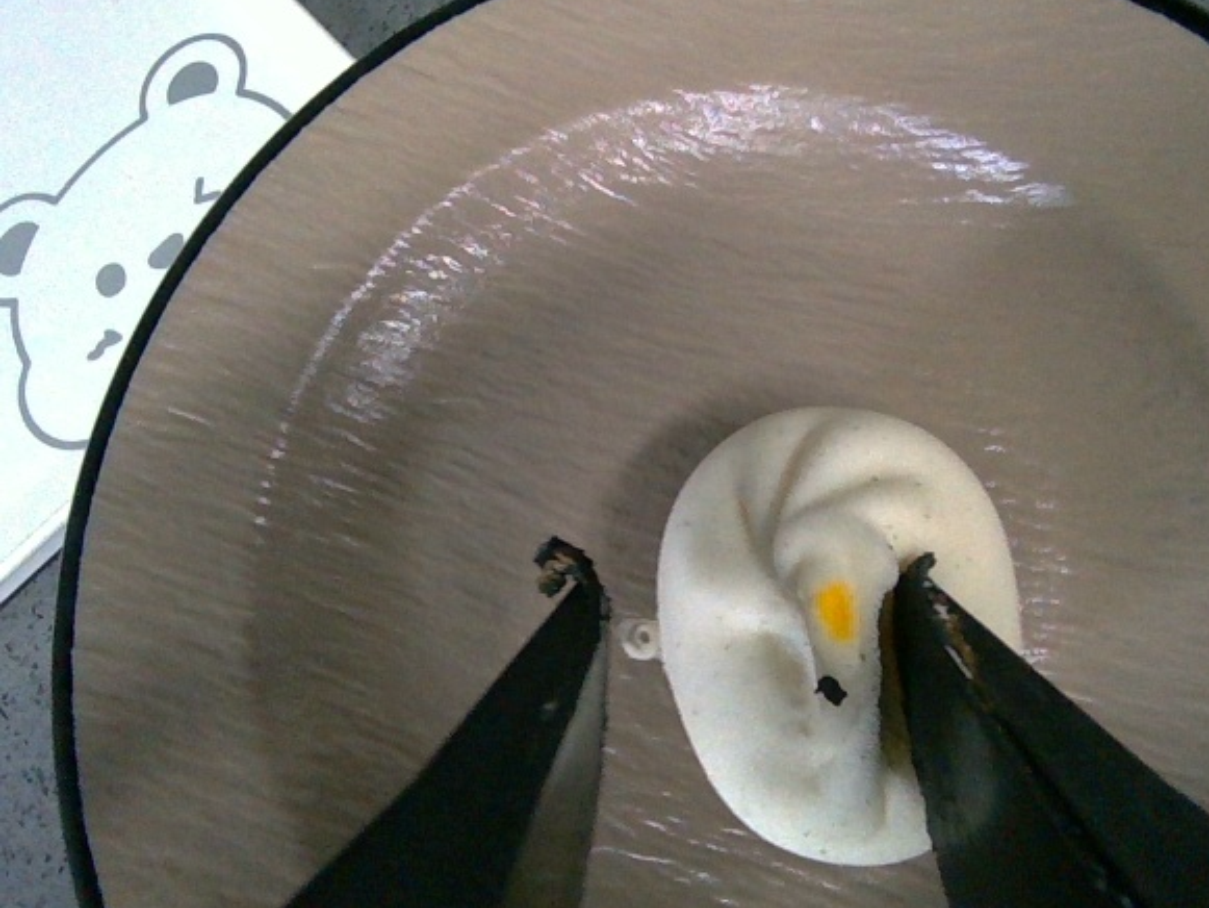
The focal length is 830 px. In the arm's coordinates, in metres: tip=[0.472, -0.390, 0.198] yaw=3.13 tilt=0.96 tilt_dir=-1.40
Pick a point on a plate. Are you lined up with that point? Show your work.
Plate: pixel (691, 184)
Going straight down, the gripper lands at: (737, 601)
Gap right in the picture ≈ -0.011 m
Gap up in the picture ≈ 0.085 m
Picture right, in the arm's axes = (cos(yaw), sin(yaw)) = (cos(3.13), sin(3.13)) = (-1.000, 0.012)
Picture up, in the arm's axes = (-sin(yaw), cos(yaw)) = (-0.012, -1.000)
Move = gap right × picture right + gap up × picture up = -0.011 × (-1.000, 0.012) + 0.085 × (-0.012, -1.000) = (0.010, -0.085) m
Target = tip + move = (0.472, -0.390) + (0.010, -0.085) = (0.482, -0.475) m
Length of the move = √(0.010² + (-0.085)²) = 0.086 m
Lined up (within 0.02 m)? 0.086 ≥ 0.02, so no
